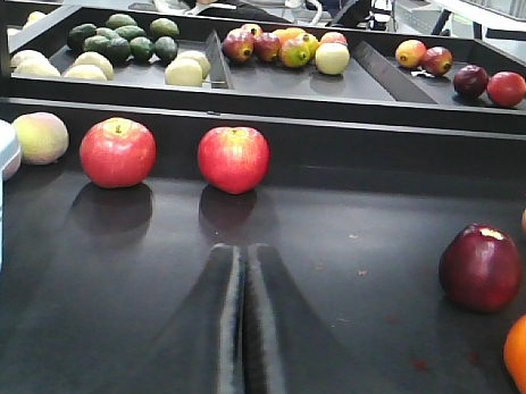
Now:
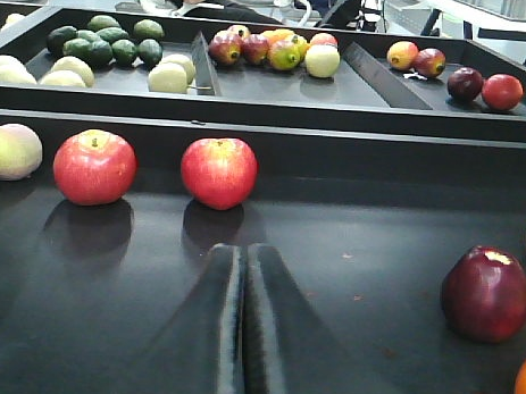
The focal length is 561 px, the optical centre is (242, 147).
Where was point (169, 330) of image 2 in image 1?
on the gripper
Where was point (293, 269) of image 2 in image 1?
[302, 247]
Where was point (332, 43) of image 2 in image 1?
[341, 41]
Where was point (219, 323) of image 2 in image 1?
on the gripper
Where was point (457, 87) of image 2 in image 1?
[463, 84]
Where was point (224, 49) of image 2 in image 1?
[237, 46]
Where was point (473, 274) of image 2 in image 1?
[468, 248]
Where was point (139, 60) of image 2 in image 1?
[155, 57]
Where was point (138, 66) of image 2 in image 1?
[154, 62]
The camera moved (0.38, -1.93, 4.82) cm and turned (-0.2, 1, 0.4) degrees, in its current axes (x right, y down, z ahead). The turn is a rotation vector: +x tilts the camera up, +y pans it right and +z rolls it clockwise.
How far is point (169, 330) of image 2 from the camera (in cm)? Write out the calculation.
Match in image 1: it moves with the camera, so can't triangulate
Estimated depth ≈ 8.1 cm
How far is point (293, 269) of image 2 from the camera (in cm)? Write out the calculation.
Match in image 1: (302, 247)
Lens distortion: small
Without the rotation = (302, 247) rotated by (0.2, -1, -0.4) degrees = (293, 244)
Disparity in y = 244 − 269 = -25 px
Pixels from centre = 244 − 147 = 97 px
Depth = (focal length × move down − pixels from centre × move ahead) / disparity = (561 × (-1.93) − 97 × 4.82) / (-25) = (-1082.73 − 467.54) / (-25) = -1550.27 / (-25) = 62.0 cm
